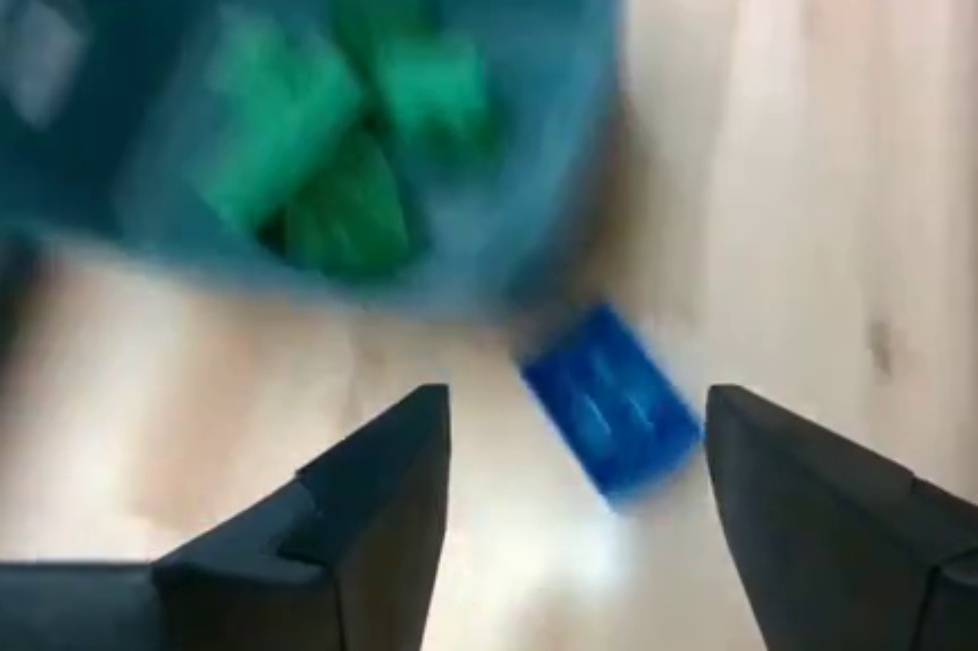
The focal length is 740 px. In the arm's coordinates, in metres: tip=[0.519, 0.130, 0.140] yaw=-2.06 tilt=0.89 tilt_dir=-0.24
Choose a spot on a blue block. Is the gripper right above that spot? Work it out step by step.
Blue block: at (611, 404)
Spot straight below the gripper: (674, 552)
Gap right in the image ≈ -0.011 m
Gap up in the image ≈ 0.036 m
Image right, in the arm's axes = (cos(yaw), sin(yaw)) = (cos(-2.06), sin(-2.06)) = (-0.470, -0.883)
Image up, in the arm's axes = (-sin(yaw), cos(yaw)) = (0.883, -0.470)
Move = gap right × image right + gap up × image up = -0.011 × (-0.470, -0.883) + 0.036 × (0.883, -0.470) = (0.037, -0.007) m
Target = tip + move = (0.519, 0.130) + (0.037, -0.007) = (0.556, 0.123) m
Distance to move = √(0.037² + (-0.007)²) = 0.038 m
Lined up (within 0.02 m)? 0.038 ≥ 0.02, so no
